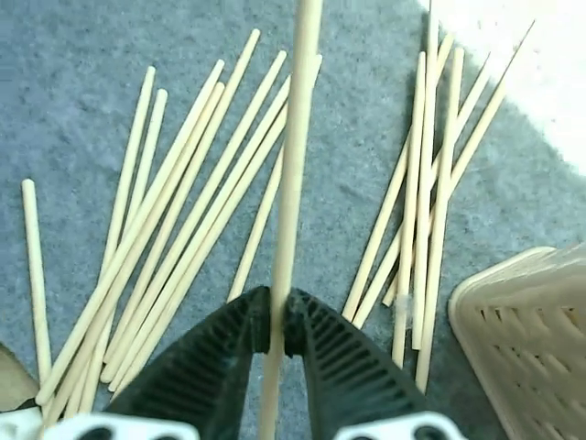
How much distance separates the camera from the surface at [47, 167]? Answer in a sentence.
The camera is separated from the surface at [47, 167] by 229 mm.
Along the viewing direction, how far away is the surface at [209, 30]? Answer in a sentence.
Looking through the camera, the surface at [209, 30] is about 247 mm away.
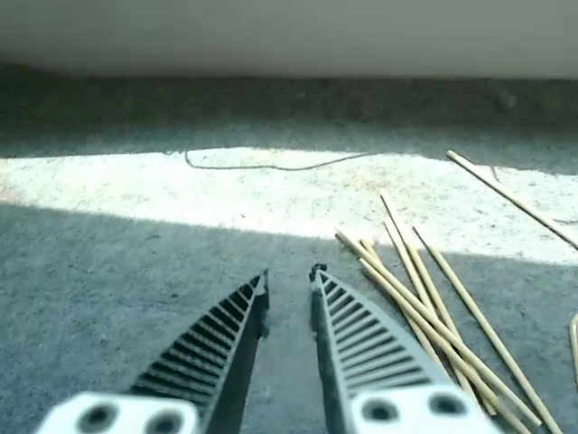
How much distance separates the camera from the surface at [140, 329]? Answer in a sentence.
The camera is separated from the surface at [140, 329] by 314 mm.
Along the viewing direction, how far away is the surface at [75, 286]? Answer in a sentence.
Looking through the camera, the surface at [75, 286] is about 335 mm away.
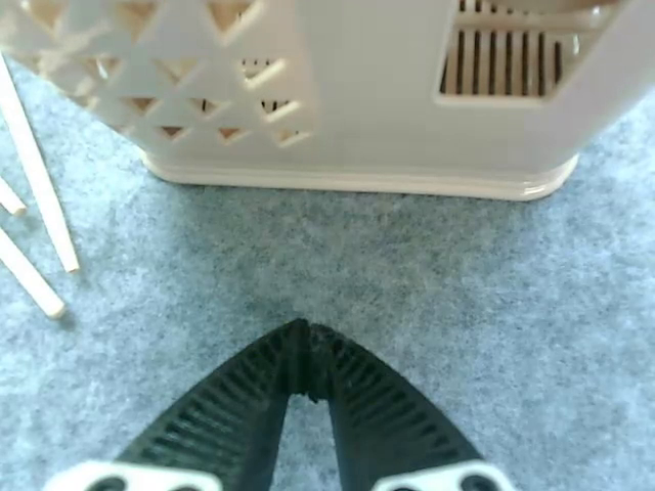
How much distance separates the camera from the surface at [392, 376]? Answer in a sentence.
The camera is separated from the surface at [392, 376] by 104 mm.
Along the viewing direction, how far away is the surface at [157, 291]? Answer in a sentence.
Looking through the camera, the surface at [157, 291] is about 150 mm away.
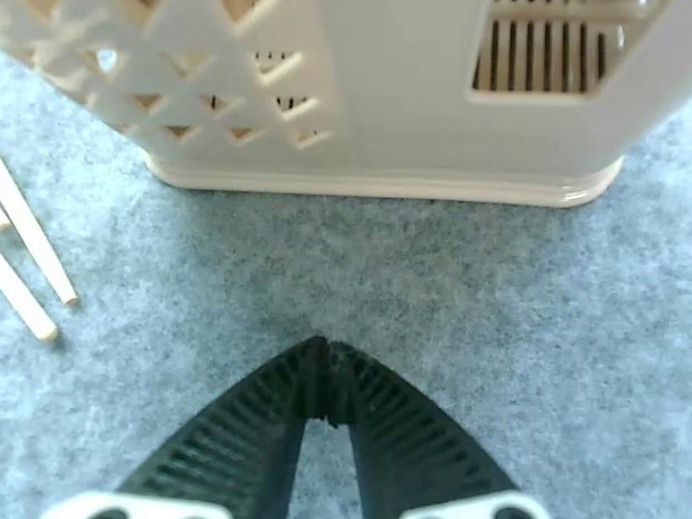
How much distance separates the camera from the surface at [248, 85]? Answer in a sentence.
The camera is separated from the surface at [248, 85] by 97 mm.
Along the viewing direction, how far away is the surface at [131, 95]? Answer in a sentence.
Looking through the camera, the surface at [131, 95] is about 107 mm away.
